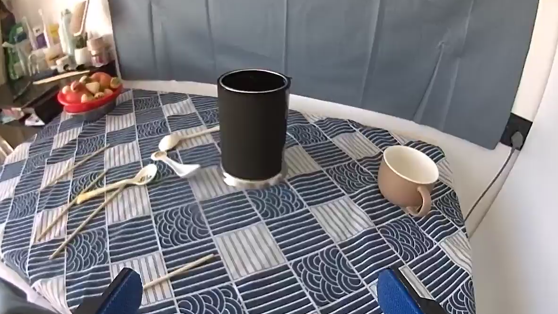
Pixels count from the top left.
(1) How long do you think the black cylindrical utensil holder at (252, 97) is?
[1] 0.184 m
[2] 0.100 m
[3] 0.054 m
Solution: 1
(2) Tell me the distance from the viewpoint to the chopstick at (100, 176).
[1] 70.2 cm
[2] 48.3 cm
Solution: 2
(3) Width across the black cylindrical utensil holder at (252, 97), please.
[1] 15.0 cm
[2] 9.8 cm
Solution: 2
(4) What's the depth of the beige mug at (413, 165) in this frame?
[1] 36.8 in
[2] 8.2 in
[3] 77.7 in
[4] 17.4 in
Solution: 4
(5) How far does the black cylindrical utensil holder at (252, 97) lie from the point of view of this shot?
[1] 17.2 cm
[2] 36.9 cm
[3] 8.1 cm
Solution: 2
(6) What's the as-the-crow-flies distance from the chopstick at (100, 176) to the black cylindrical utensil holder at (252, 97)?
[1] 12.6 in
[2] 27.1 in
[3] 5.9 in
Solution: 1
